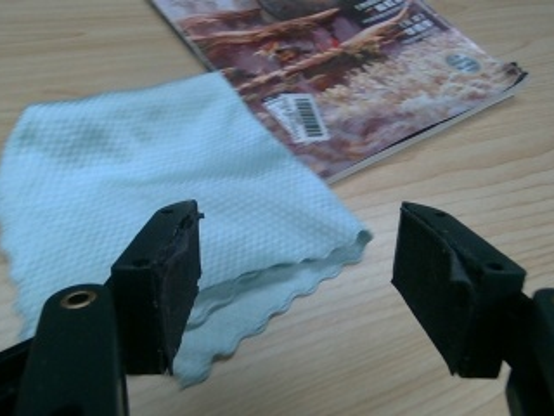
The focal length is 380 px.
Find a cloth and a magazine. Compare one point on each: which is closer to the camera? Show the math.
Cloth: pixel (111, 155), depth ~ 18.4 cm
Magazine: pixel (357, 73), depth ~ 24.4 cm
Comparison: 18.4 < 24.4
Answer: cloth
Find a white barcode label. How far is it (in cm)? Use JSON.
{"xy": [293, 108], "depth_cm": 21.8}
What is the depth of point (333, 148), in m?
0.204
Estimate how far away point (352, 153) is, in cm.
20.3
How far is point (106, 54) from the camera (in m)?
0.231
